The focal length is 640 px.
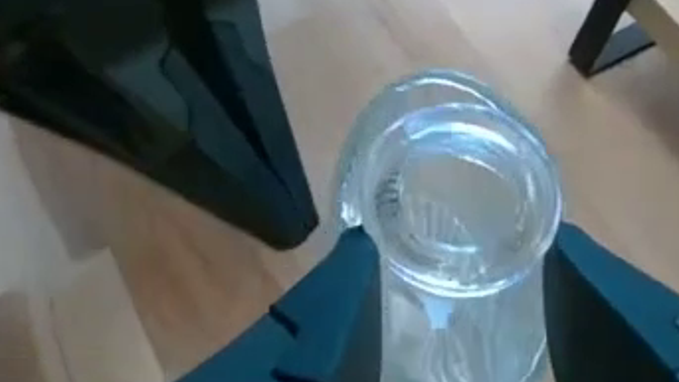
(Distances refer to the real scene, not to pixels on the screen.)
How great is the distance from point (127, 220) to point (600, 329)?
0.146 meters

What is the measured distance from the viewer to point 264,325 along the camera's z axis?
74 millimetres

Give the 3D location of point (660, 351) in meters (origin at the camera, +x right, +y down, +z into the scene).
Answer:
(0.033, 0.016, 0.064)

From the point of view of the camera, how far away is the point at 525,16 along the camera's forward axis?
0.742 feet

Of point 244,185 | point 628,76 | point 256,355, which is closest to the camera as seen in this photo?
point 256,355

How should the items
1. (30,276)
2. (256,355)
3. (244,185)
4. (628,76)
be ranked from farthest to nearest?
(628,76)
(30,276)
(244,185)
(256,355)

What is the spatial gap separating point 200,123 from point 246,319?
65 millimetres

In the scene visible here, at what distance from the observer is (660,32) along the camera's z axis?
0.177 m

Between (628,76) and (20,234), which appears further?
(628,76)

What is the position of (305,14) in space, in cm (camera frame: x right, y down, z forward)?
(-1.1, -6.2, 22.4)

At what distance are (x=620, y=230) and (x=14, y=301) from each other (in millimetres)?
172

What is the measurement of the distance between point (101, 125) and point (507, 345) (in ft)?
0.324

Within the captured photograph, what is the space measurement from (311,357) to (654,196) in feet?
0.544

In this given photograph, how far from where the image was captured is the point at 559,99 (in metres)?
0.211

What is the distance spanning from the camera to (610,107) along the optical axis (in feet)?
0.688

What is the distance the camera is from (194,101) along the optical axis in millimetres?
135

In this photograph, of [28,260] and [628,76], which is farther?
[628,76]

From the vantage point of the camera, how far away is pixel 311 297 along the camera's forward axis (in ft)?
0.262

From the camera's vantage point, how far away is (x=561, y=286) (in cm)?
9.0

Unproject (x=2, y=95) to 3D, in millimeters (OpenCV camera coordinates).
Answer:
(-72, -21, 144)

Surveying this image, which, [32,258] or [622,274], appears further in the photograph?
[32,258]

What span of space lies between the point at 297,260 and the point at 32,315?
2.76 inches

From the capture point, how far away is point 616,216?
19.3 centimetres
